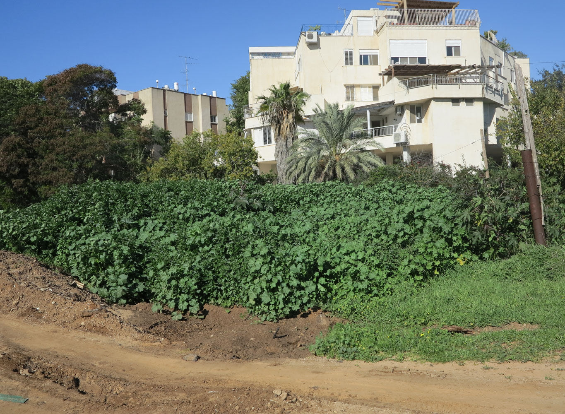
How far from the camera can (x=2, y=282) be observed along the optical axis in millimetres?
7500

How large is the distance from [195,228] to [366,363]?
395 cm

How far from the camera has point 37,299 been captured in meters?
7.24

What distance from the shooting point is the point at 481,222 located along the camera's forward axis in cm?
877

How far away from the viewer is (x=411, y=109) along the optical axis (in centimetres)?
2927

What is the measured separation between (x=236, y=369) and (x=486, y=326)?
3.47m

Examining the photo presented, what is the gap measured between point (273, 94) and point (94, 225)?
65.7 feet

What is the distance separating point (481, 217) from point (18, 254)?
883cm

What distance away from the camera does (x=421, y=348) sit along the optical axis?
568 cm

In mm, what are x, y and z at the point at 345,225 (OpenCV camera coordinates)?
(1250, 368, 9242)

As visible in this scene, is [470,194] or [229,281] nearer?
[229,281]

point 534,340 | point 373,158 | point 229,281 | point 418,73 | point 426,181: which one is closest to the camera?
point 534,340

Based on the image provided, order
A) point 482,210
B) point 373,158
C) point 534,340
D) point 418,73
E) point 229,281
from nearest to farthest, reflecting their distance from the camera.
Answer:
point 534,340 < point 229,281 < point 482,210 < point 373,158 < point 418,73

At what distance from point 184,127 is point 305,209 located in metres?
35.4

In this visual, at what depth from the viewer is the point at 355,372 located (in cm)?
529

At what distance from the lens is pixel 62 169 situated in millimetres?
24141

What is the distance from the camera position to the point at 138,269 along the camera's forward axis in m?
7.85

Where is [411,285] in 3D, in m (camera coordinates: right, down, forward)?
(2.22, 1.36, 7.95)

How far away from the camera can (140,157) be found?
35031mm

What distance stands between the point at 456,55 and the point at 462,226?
26.3m

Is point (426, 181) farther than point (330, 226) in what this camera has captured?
Yes

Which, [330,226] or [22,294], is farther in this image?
[330,226]

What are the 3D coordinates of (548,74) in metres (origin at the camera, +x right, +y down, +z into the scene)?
(26.71, -13.27, 46.38)
